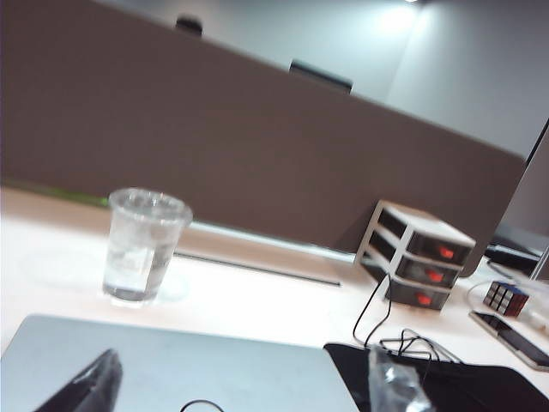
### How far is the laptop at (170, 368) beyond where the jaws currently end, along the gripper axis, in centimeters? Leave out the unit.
18.3

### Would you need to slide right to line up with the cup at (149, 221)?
No

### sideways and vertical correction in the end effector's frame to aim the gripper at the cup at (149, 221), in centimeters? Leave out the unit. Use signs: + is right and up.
-14.1, -14.5

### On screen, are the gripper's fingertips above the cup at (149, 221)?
No

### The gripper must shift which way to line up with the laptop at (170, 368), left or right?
left

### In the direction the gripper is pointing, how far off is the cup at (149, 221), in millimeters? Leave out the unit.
307

